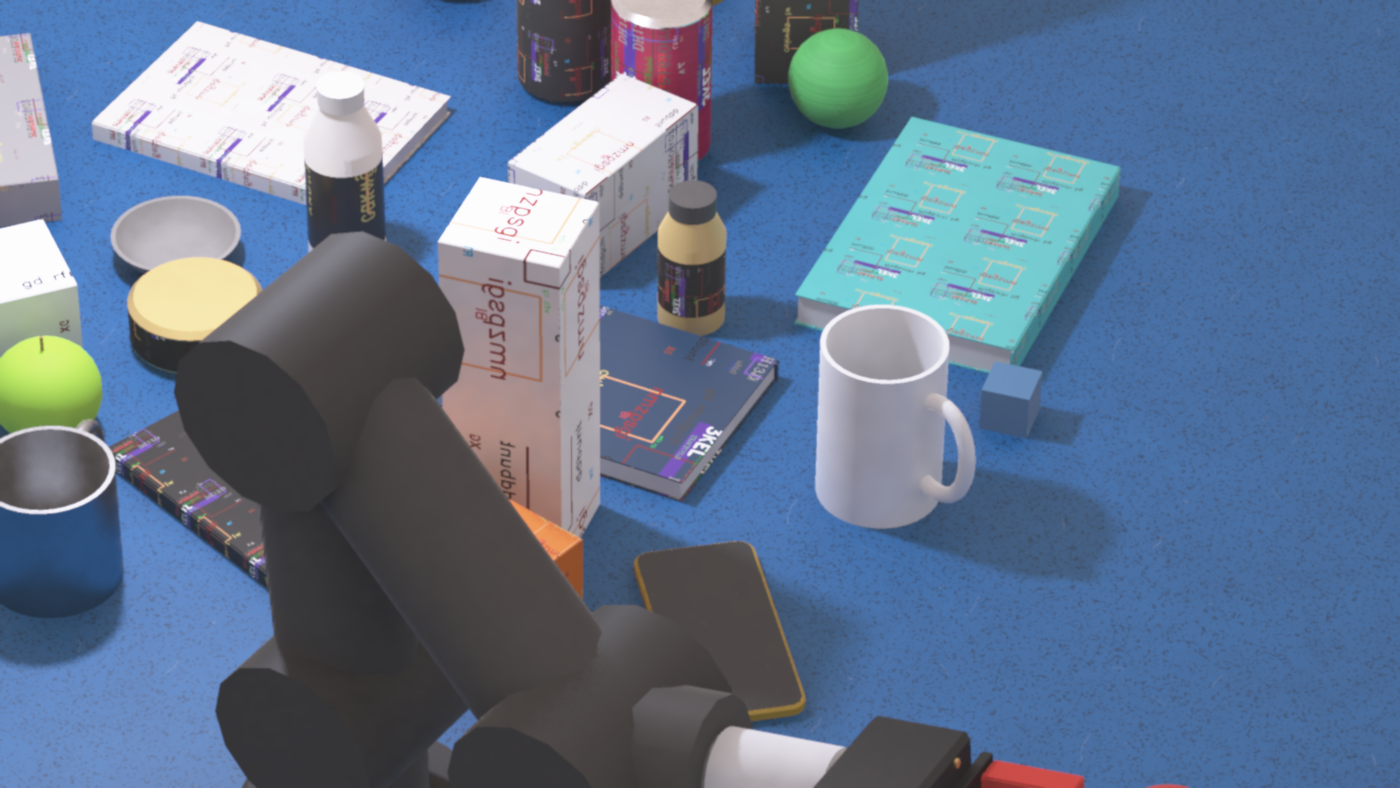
Query: Camera-to-point (16,173) range? Use cm. Use a full sentence.
Result: From where the picture was taken, point (16,173) is about 300 centimetres away.
Query: Camera-to-point (185,445) range? Use cm. Use a full sentence.
Result: From where the picture was taken, point (185,445) is about 281 centimetres away.
Query: Camera-to-cube @ (1010,399) range? Use cm. Use a full sentence.
Result: From where the picture was taken, the cube @ (1010,399) is about 283 centimetres away.
Query: Camera-to-point (1254,77) range? Use cm. Use a full sentence.
Result: From where the picture was taken, point (1254,77) is about 316 centimetres away.
Query: Camera-to-can @ (184,306) range? Use cm. Use a full sentence.
Result: From where the picture was taken, the can @ (184,306) is about 289 centimetres away.
Query: Camera-to-book @ (964,239) range? Use cm. Use a full sentence.
Result: From where the picture was taken, the book @ (964,239) is about 297 centimetres away.
Query: Give me the depth of point (486,364). Use cm. Use a full sentence.
Result: Seen from the camera, point (486,364) lies at a depth of 267 centimetres.
